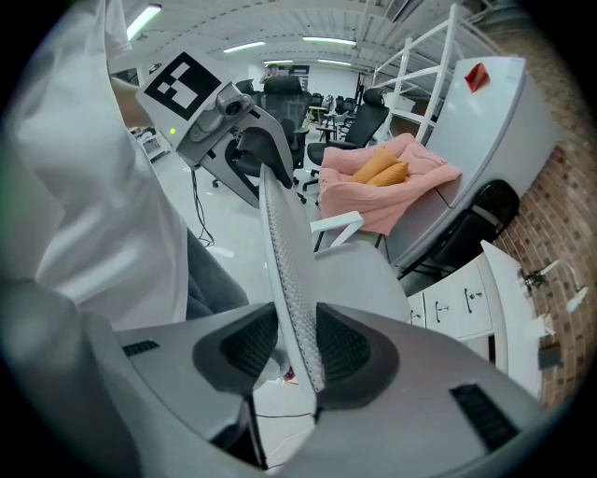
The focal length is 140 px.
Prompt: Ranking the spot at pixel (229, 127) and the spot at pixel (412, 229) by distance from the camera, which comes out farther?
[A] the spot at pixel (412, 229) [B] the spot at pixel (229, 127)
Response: A

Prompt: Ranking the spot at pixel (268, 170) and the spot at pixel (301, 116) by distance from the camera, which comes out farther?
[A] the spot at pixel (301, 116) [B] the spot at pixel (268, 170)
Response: A

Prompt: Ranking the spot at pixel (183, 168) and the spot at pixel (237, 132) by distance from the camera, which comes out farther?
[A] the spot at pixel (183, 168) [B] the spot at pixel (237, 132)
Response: A

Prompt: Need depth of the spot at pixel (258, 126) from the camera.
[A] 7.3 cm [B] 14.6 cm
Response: B

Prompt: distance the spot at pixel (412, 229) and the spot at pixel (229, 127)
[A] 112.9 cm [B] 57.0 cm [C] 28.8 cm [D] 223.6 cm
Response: A

